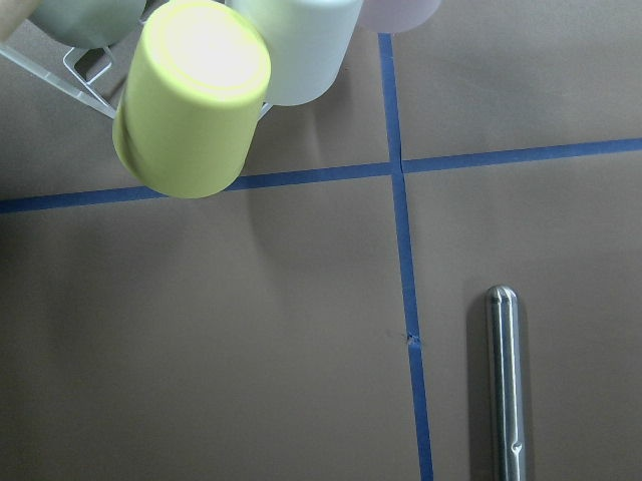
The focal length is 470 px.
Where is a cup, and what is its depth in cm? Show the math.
Pixel: (188, 110)
Opposite edges: (127, 79), (258, 118)
Apparent span = √((258 − 127)² + (118 − 79)²) = 137 px
Real span ≈ 6.1 cm
Distance from the camera = focal length × real span / apparent span = 470 × 6.1 / 137 = 20.9 cm
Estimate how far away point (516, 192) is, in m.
0.360
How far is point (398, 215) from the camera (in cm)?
35.8
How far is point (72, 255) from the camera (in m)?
0.350
